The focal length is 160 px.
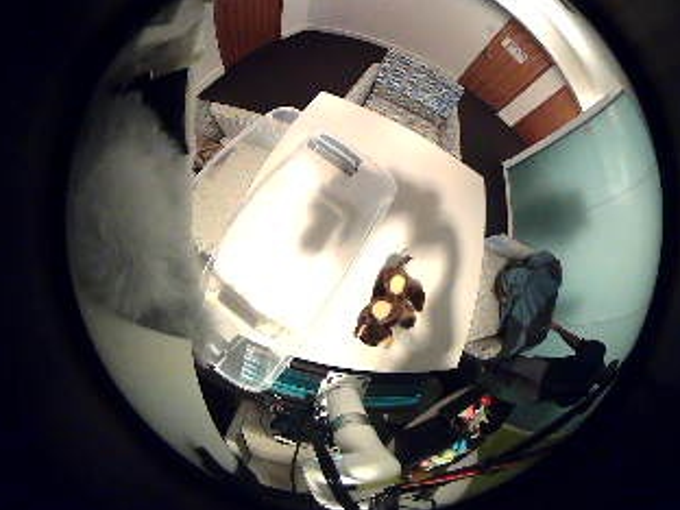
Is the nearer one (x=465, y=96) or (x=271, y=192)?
(x=271, y=192)

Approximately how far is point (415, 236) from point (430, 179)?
221 mm

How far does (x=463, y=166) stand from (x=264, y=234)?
0.77 m

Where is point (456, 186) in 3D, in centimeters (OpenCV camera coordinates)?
(44.0, -24.3, 48.4)

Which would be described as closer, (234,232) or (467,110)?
(234,232)

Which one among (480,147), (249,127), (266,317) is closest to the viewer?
(249,127)

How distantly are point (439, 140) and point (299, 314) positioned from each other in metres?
1.35

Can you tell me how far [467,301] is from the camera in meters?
0.47

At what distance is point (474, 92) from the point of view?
170.6cm

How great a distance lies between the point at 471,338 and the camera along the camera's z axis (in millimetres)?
836

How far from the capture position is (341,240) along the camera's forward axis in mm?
402

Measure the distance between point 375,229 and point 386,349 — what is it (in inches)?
14.31

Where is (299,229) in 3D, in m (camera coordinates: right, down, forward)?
(-0.098, -0.058, 0.392)

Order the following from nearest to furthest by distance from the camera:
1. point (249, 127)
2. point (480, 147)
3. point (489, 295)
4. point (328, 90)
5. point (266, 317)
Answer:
point (249, 127) → point (266, 317) → point (489, 295) → point (328, 90) → point (480, 147)

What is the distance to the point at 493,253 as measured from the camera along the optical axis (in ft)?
2.90

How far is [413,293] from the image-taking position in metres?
0.38

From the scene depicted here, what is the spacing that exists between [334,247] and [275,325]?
0.23m

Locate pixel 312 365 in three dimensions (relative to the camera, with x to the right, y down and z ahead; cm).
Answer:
(-8.9, 33.6, 46.3)

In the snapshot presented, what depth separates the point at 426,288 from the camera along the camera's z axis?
45.0 cm

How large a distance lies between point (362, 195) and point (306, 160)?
0.580 ft

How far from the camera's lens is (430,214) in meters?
0.46

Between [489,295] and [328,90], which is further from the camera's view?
[328,90]

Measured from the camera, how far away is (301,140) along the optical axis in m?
0.30
